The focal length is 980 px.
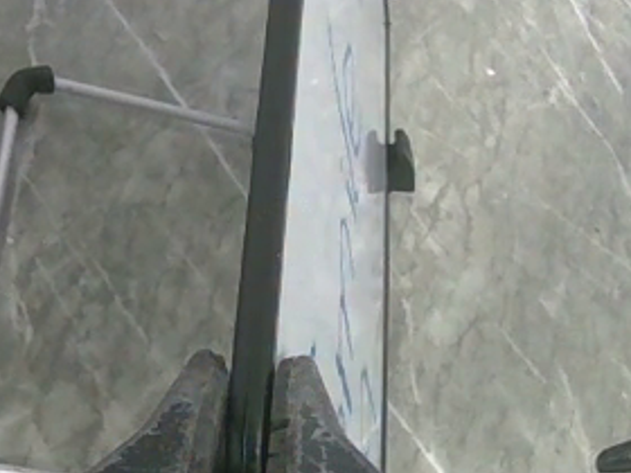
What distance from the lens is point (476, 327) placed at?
1.390 feet

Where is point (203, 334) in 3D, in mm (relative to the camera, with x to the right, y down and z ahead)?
(-41, 36, 357)

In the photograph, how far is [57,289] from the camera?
0.34 m

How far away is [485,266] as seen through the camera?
0.44 meters

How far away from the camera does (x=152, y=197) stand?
1.234ft

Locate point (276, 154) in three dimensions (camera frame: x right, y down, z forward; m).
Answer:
(-0.006, -0.013, 0.154)

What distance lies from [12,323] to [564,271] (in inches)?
10.39

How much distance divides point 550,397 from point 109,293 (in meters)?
0.20

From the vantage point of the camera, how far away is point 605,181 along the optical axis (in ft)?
1.70

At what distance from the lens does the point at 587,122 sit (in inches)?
21.12

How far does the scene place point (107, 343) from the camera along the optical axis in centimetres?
33.7

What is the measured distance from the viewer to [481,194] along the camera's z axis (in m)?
0.47

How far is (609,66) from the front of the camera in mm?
577

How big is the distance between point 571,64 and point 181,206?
0.911 ft

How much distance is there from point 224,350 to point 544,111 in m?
0.25

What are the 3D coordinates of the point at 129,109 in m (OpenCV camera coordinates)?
(-0.075, -0.051, 0.392)
